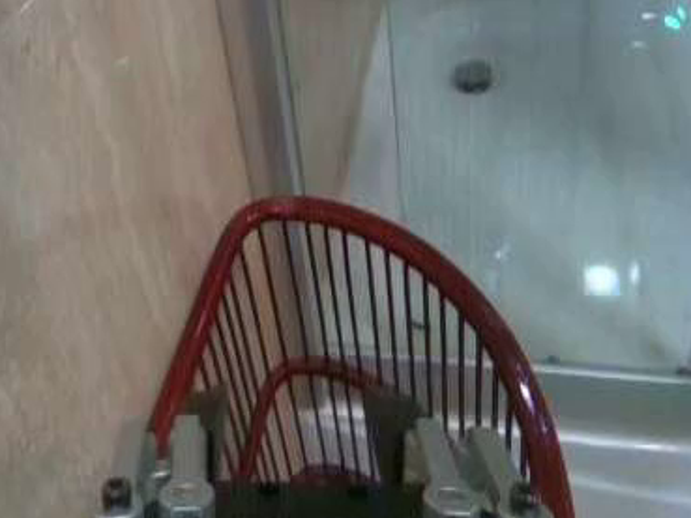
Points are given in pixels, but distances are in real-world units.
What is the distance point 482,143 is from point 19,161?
366mm

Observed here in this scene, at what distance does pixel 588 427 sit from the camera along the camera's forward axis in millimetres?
626

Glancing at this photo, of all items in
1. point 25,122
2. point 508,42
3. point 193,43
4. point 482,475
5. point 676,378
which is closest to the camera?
point 482,475

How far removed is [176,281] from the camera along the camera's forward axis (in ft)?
1.367

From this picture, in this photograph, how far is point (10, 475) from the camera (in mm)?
272

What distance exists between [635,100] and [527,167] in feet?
0.280

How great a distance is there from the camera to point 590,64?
1.551 feet

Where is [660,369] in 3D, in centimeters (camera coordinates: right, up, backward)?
(28.6, -7.5, -60.1)

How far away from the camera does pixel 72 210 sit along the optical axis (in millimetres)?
304

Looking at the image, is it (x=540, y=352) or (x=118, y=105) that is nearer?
(x=118, y=105)

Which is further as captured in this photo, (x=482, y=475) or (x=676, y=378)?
(x=676, y=378)

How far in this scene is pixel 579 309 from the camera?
0.583 meters

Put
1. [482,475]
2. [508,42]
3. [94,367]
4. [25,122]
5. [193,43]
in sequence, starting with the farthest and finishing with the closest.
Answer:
[508,42]
[193,43]
[94,367]
[25,122]
[482,475]

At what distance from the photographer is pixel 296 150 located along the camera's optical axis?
0.511m

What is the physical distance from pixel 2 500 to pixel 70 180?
0.395ft

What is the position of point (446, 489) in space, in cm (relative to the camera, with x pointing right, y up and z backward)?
(2.1, -3.7, -13.6)

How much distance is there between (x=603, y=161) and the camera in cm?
50.7

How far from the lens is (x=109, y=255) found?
338 millimetres

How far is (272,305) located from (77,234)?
222 mm

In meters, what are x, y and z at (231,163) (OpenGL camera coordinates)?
(-0.093, 0.058, -0.485)

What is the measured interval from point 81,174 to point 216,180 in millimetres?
162

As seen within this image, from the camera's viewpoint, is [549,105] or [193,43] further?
[549,105]

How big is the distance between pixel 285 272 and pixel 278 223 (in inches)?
1.60
